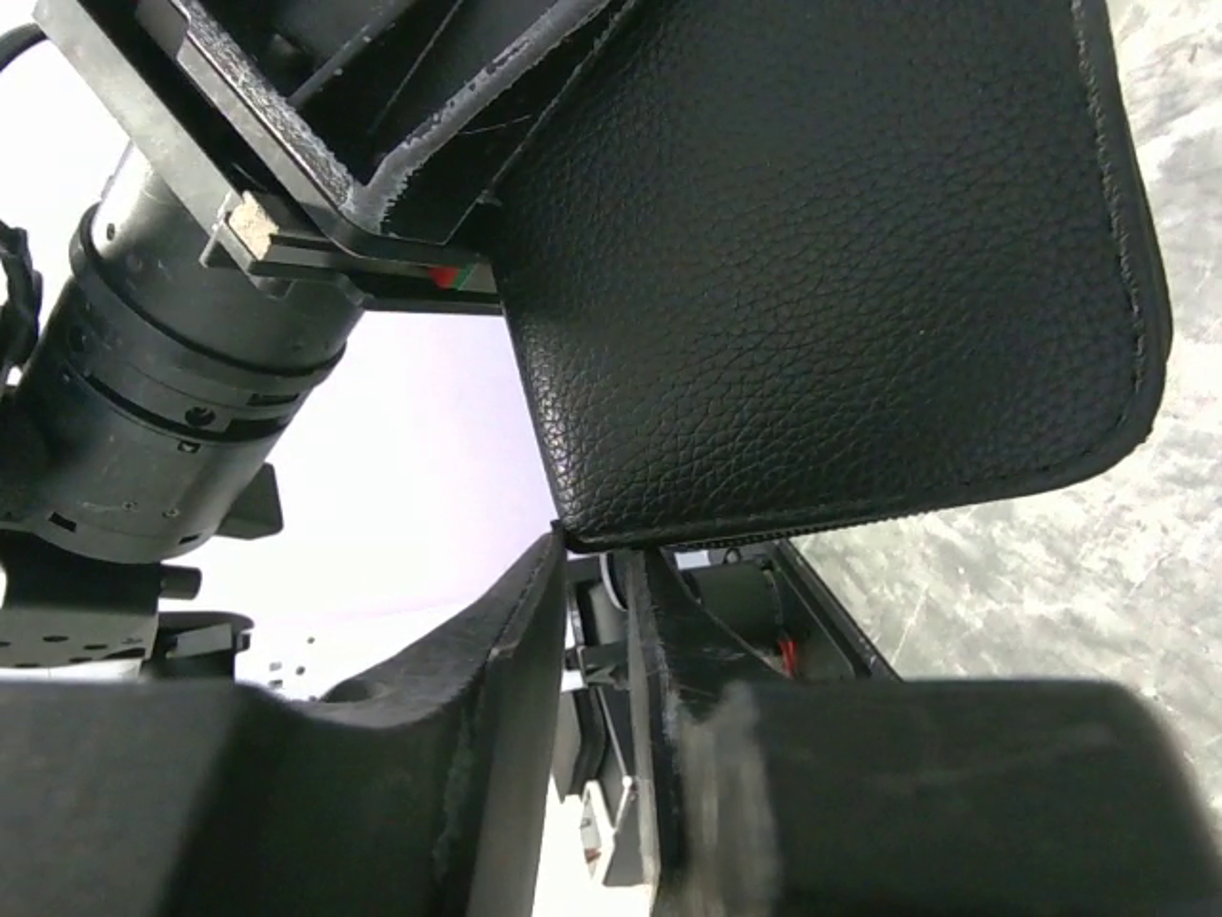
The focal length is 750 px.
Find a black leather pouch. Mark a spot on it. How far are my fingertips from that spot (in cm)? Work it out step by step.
Where the fingertips would meet: at (598, 548), depth ≈ 14.9 cm
Black leather pouch: at (829, 266), depth ≈ 10.9 cm
Ahead = object depth - fingertip depth = 10.9 - 14.9 = -4.0 cm
Right of the fingertips ≈ 3.5 cm
Down from the fingertips ≈ -4.6 cm
Distance = √(ahead² + right² + down²) = √((-4.0)² + 3.5² + (-4.6)²) = 7.0 cm
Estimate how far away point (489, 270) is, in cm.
15.1
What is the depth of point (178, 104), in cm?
12.8
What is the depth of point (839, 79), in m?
0.105
